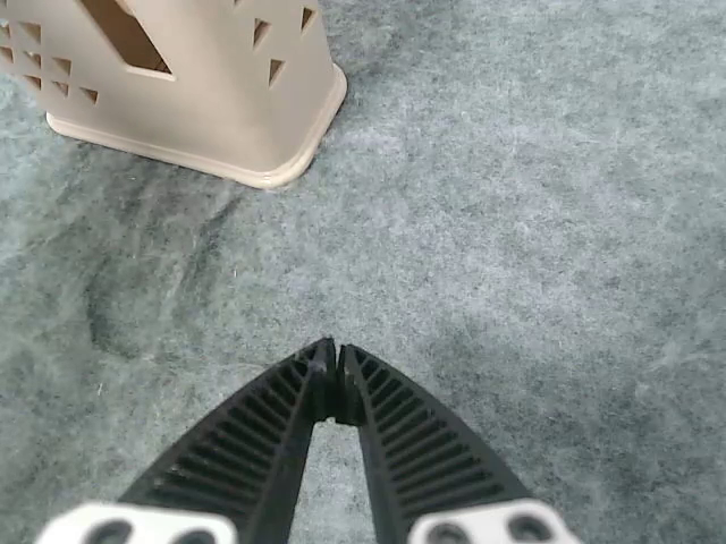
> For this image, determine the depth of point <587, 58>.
I'd say 21.9 centimetres.
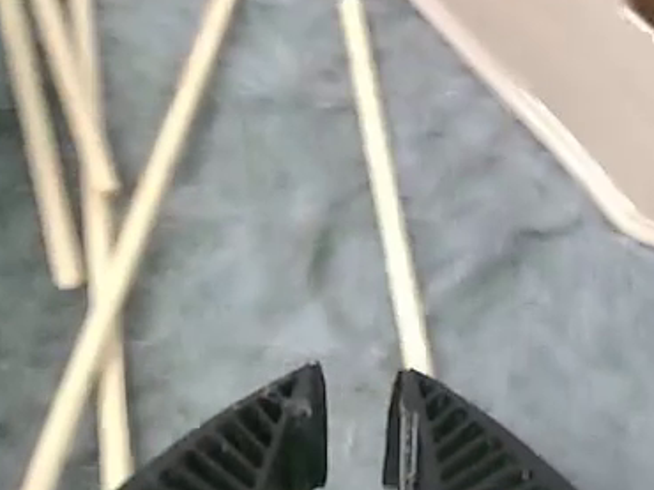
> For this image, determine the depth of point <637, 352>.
I'd say 20.0 centimetres.
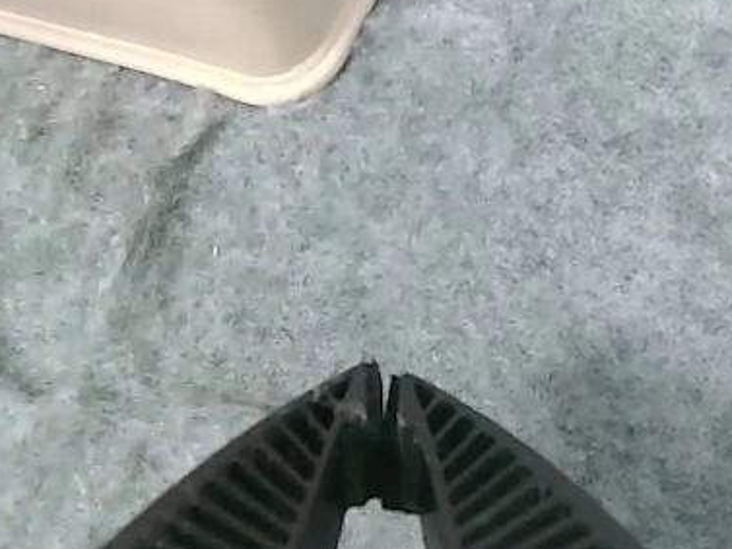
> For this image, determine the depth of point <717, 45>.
I'd say 19.6 centimetres.
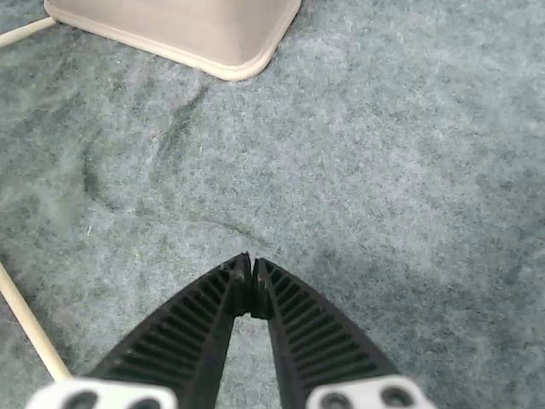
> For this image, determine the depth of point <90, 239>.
I'd say 17.4 centimetres.
